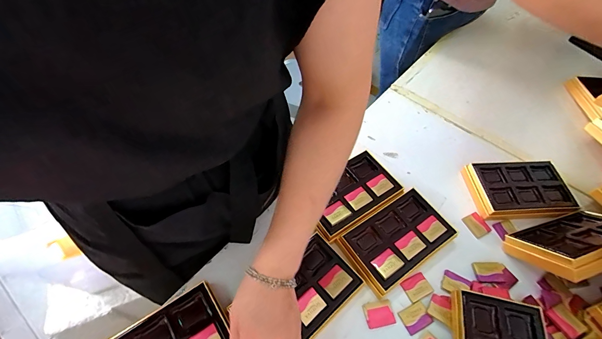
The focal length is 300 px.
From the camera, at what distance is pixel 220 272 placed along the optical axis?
17.71 inches

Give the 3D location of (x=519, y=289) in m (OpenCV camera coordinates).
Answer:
(0.334, 0.183, 0.458)

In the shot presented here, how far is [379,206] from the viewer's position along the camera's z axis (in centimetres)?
50.2

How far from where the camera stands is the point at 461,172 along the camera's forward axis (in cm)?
57.9

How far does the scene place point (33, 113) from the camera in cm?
12.9

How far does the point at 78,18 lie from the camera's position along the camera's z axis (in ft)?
0.350

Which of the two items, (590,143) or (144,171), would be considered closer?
(144,171)

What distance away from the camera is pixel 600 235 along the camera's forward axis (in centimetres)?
45.1

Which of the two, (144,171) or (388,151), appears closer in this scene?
(144,171)

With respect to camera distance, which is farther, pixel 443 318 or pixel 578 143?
pixel 578 143

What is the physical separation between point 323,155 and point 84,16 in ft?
0.737

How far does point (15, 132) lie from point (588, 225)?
0.693 meters

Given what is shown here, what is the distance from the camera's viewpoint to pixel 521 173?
1.866ft

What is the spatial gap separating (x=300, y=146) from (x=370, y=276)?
24.1cm

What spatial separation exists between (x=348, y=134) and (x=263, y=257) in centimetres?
16.2

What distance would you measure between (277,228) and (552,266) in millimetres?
397

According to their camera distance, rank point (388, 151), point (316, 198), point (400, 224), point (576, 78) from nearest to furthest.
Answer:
point (316, 198)
point (400, 224)
point (388, 151)
point (576, 78)

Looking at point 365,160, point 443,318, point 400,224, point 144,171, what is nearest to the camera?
point 144,171

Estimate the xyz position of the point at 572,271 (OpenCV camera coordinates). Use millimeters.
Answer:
(361, 136, 398)

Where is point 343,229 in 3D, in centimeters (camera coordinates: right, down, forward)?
(6.7, 9.3, 47.0)

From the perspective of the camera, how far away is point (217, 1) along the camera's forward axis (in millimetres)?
107

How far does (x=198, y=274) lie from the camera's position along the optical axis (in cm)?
44.6

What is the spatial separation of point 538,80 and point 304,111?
0.882 metres
